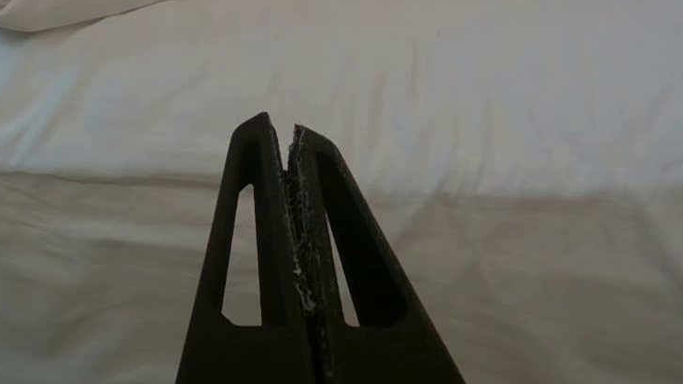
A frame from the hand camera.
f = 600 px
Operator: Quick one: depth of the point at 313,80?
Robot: It's about 385 millimetres away.
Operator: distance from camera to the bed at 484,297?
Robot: The bed at 484,297 sits about 421 millimetres away.
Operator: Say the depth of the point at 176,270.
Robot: About 393 millimetres.
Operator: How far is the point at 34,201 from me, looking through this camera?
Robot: 358 millimetres from the camera.
